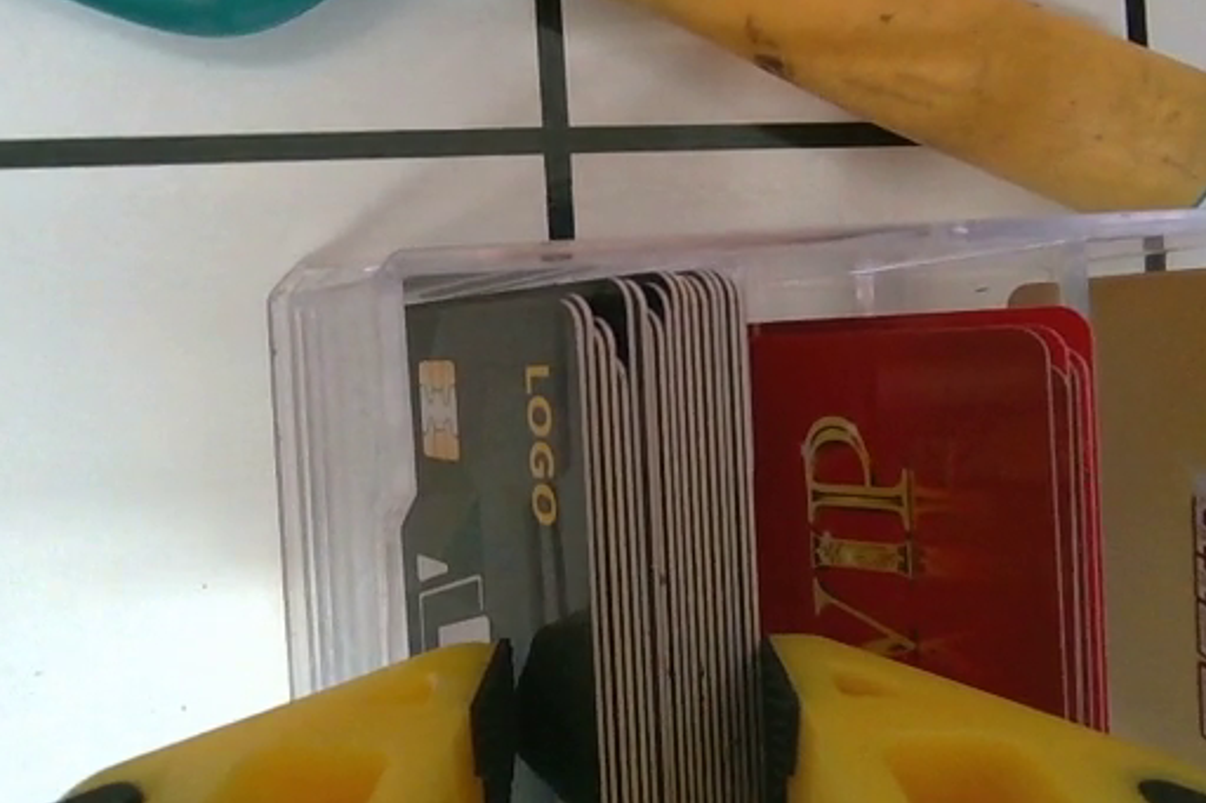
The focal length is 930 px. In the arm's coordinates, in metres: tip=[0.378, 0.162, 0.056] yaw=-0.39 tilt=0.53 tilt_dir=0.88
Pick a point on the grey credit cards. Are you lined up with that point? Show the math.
Grey credit cards: at (660, 481)
Spot straight below the gripper: (632, 690)
Offset right in the picture ≈ 0.002 m
Offset up in the picture ≈ 0.020 m
Picture right, in the arm's axes = (cos(yaw), sin(yaw)) = (cos(-0.39), sin(-0.39)) = (0.925, -0.380)
Picture up, in the arm's axes = (-sin(yaw), cos(yaw)) = (0.380, 0.925)
Move = offset right × picture right + offset up × picture up = 0.002 × (0.925, -0.380) + 0.020 × (0.380, 0.925) = (0.009, 0.018) m
Goal = tip + move = (0.378, 0.162) + (0.009, 0.018) = (0.387, 0.180) m
Length of the move = √(0.009² + 0.018²) = 0.02012 m
Lined up (within 0.02 m)? 0.02012 ≥ 0.02, so no
